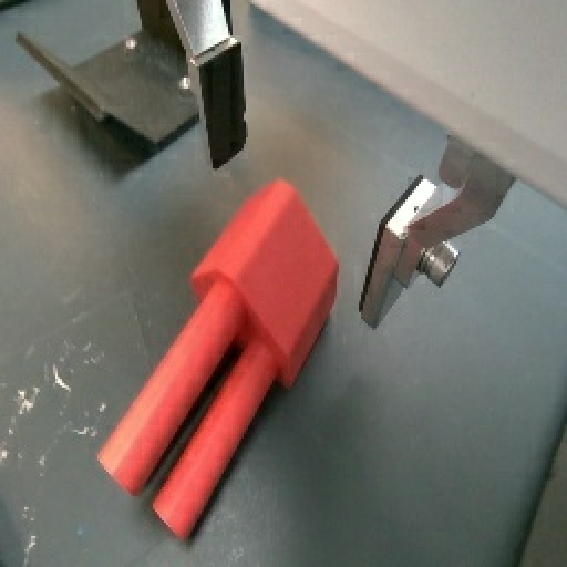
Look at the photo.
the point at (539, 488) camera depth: 13.5 cm.
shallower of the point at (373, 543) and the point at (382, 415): The point at (373, 543).
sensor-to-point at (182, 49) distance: 28.8 cm.
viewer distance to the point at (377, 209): 21.0 cm.
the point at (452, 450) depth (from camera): 14.3 cm.
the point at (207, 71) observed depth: 14.3 cm.
